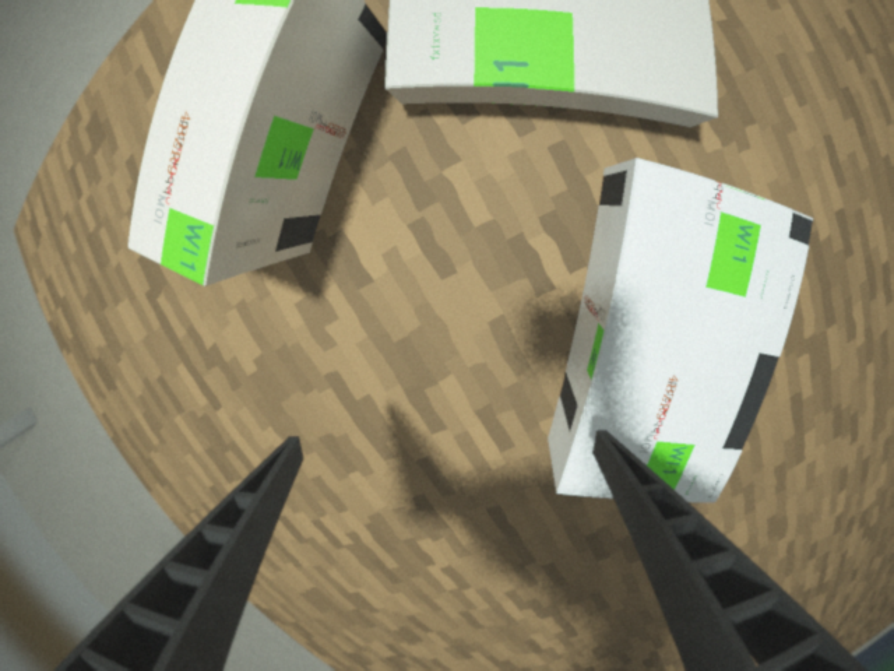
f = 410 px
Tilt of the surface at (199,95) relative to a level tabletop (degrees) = 0°
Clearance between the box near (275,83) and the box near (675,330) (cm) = 10.2 centimeters
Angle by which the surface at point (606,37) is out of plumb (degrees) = 90°
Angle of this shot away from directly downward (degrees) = 20°
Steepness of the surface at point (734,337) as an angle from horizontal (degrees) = 0°
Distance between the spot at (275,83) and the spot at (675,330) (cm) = 14.3 centimeters
